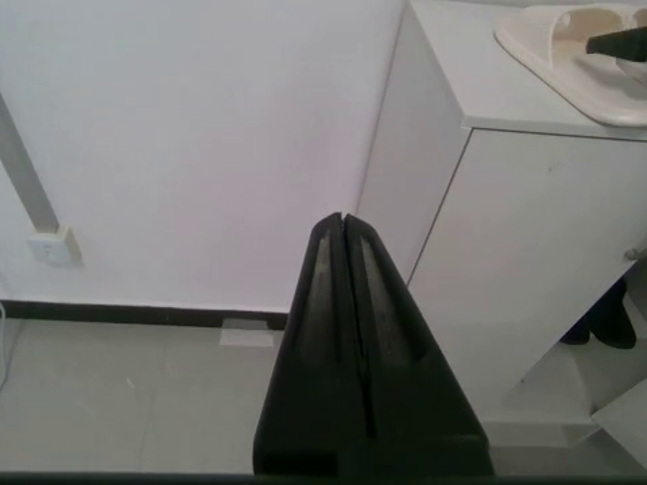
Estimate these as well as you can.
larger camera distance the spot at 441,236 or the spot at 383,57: spot at 383,57
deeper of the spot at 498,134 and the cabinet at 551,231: cabinet at 551,231
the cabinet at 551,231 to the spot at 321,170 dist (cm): 41.9
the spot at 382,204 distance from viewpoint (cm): 66.4
